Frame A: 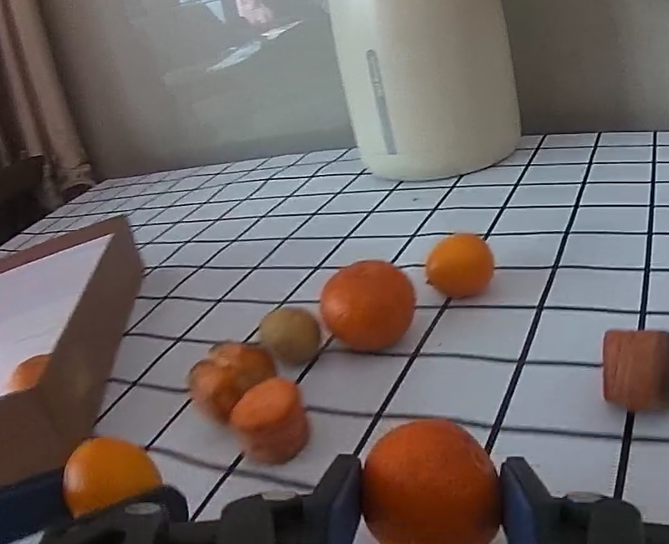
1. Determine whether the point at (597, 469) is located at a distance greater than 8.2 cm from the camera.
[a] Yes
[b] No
a
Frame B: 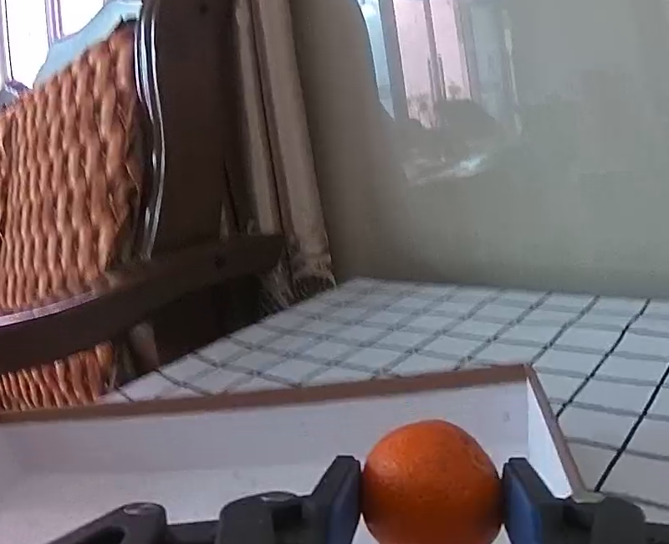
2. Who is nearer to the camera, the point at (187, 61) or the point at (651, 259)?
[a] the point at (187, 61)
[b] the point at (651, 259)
b
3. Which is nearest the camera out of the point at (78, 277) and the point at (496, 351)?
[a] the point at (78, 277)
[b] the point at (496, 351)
b
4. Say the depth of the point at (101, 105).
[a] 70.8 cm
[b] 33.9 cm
a
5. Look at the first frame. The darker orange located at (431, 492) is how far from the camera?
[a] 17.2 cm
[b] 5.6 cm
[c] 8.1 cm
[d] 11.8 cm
d
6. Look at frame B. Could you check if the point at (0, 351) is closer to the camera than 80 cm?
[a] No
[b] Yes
b
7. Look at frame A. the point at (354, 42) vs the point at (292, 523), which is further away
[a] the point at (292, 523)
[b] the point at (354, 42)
b
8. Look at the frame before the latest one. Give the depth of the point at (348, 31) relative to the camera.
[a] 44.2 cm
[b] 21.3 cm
a
